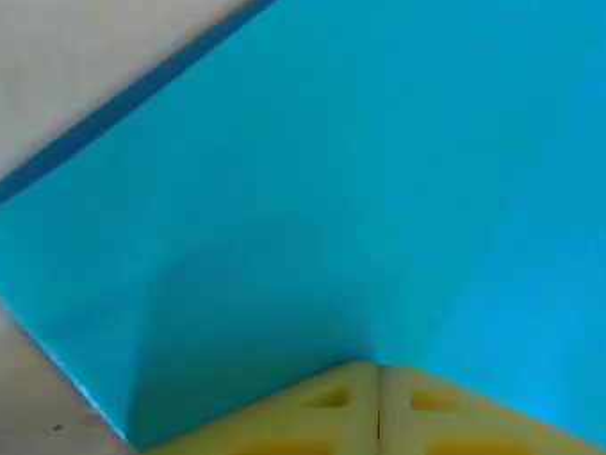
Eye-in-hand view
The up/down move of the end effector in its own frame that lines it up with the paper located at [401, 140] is 3.5 centimeters up.
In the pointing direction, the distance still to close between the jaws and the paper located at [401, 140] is 0.7 centimeters.
